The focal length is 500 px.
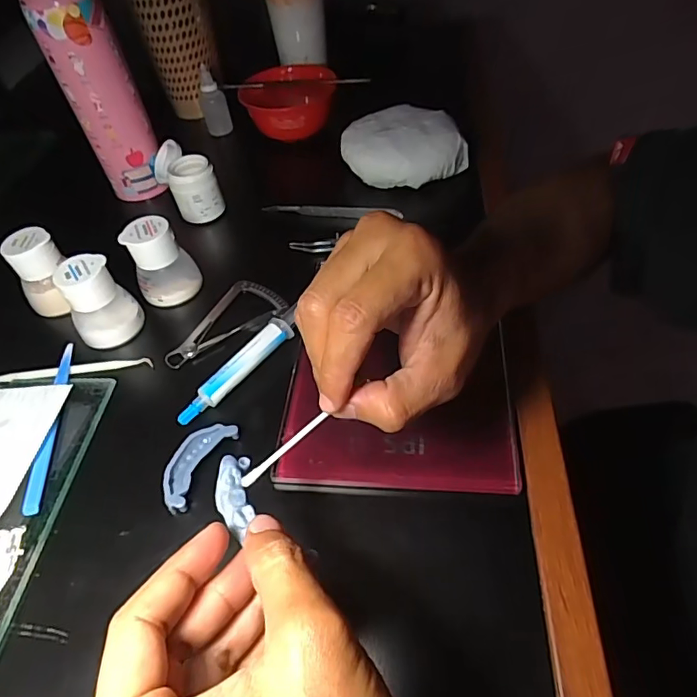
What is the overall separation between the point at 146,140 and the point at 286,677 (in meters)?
0.50

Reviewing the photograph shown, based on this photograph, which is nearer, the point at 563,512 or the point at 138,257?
the point at 563,512

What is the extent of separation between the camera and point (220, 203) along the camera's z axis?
499 millimetres

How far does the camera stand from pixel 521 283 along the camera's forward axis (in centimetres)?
29.9

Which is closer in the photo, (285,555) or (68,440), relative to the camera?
(285,555)

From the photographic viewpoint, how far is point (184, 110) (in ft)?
2.11

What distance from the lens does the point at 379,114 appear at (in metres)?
0.52

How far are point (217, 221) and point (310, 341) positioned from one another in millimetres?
319

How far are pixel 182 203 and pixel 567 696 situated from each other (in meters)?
0.47

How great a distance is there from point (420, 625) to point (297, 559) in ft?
0.40

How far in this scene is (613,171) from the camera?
38.6 centimetres

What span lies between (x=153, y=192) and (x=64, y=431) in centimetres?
29.7

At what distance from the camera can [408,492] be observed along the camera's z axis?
0.992ft

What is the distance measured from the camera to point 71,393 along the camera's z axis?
0.36m

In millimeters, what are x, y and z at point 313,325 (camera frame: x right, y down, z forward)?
(-16, -10, 228)

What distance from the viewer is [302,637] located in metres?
0.15

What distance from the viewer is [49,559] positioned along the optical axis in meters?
0.30

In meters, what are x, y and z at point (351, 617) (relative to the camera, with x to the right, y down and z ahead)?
(0.002, 0.141, 0.264)

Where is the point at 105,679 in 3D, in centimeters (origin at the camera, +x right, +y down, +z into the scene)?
(-7.5, 10.1, 15.5)

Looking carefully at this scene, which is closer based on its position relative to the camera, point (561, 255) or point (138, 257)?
point (561, 255)

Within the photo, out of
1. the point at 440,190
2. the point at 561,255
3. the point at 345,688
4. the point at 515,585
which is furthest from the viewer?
the point at 440,190

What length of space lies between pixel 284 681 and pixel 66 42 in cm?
49.9

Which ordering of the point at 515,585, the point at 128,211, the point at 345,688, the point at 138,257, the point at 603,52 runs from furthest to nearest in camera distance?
1. the point at 603,52
2. the point at 128,211
3. the point at 138,257
4. the point at 515,585
5. the point at 345,688
